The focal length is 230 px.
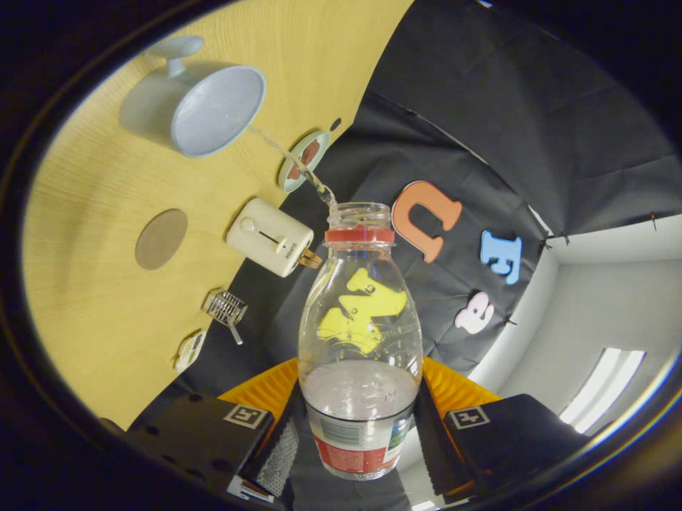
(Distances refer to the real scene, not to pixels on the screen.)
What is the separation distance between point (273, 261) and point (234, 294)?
425mm

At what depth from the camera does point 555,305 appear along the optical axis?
1242 millimetres

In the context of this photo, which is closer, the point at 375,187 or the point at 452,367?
the point at 375,187

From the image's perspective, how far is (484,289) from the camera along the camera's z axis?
1.03 meters

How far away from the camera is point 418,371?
9.0cm

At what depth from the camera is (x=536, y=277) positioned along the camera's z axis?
3.886 ft

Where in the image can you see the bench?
(91,284)

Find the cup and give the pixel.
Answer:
(197, 106)

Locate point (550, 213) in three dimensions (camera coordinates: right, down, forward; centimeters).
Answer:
(117.3, -29.7, 89.8)

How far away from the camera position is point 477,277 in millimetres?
1009

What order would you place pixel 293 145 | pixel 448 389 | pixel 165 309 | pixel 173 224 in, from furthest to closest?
pixel 293 145, pixel 165 309, pixel 173 224, pixel 448 389

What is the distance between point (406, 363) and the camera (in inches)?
3.43

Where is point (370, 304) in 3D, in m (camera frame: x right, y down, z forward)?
(0.012, 0.022, 0.090)

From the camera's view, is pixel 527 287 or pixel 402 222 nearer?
pixel 402 222

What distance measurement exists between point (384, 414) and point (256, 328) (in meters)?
0.83

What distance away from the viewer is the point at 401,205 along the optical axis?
0.88 metres

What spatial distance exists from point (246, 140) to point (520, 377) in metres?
2.15

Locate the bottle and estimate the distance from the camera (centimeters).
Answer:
[359,333], 8.7 centimeters

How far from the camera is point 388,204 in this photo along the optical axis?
2.826ft

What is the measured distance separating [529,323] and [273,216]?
181.4cm
